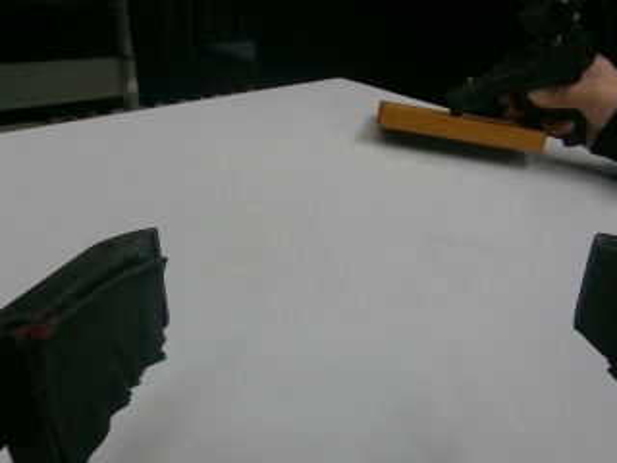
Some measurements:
Is the board @ column 457, row 126 more than 80cm from where the picture was taken?
no

Is pixel column 241, row 201 more than 74cm from where the picture was taken?
no

Is pixel column 488, row 215 more than 15cm from where the picture was taken?
yes

Is pixel column 126, row 143 more than 80cm from where the picture was taken?
no

Is pixel column 178, row 354 more than 8cm from where the picture was taken?
yes

